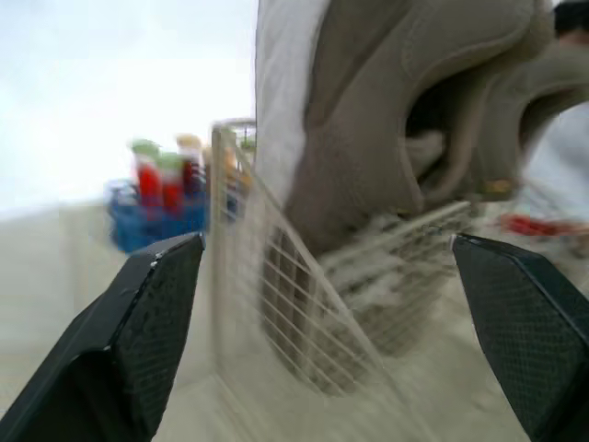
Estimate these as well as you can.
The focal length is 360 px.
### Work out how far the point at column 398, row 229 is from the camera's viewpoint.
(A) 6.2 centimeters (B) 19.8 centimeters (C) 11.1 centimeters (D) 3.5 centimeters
(B) 19.8 centimeters

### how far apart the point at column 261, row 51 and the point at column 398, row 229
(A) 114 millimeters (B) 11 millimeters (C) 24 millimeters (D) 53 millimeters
(A) 114 millimeters

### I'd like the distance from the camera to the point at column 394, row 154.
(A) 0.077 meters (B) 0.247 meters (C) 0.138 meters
(C) 0.138 meters

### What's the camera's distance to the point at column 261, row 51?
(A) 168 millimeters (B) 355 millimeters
(A) 168 millimeters

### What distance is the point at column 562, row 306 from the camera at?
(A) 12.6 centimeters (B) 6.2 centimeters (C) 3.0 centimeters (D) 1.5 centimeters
(B) 6.2 centimeters

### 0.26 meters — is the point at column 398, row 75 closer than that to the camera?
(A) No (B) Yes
(B) Yes

